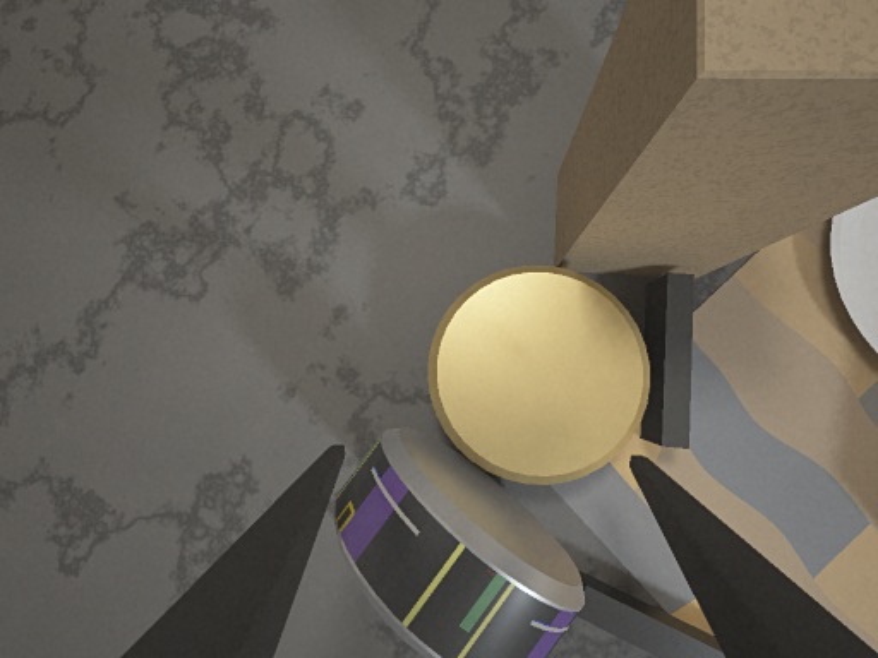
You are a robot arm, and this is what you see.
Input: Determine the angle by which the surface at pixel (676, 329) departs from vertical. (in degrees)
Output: 90 degrees
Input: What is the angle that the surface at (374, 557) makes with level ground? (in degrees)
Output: 28 degrees
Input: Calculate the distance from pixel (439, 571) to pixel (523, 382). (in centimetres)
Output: 7 centimetres
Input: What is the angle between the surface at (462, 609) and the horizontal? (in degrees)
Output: 4 degrees
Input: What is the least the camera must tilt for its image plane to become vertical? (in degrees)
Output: 82 degrees
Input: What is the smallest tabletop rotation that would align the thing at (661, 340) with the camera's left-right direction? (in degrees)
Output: 85 degrees
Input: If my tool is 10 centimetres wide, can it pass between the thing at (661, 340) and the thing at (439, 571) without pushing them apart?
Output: No
